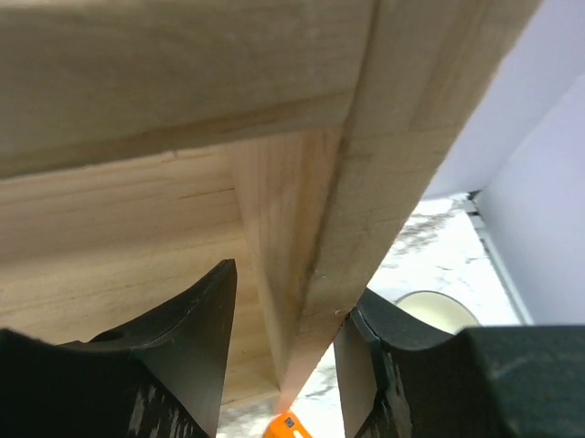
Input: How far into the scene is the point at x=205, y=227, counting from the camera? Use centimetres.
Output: The camera is 24.9 cm from the point at x=205, y=227.
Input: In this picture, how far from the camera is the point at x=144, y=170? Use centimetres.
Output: The camera is 26.8 cm from the point at x=144, y=170.
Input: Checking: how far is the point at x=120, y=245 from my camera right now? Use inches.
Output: About 9.5 in.
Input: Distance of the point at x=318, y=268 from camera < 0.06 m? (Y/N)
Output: N.
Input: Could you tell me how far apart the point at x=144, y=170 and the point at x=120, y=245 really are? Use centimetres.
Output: Estimated: 6.1 cm.
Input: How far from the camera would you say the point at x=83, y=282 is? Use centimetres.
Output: That's 22.5 cm.
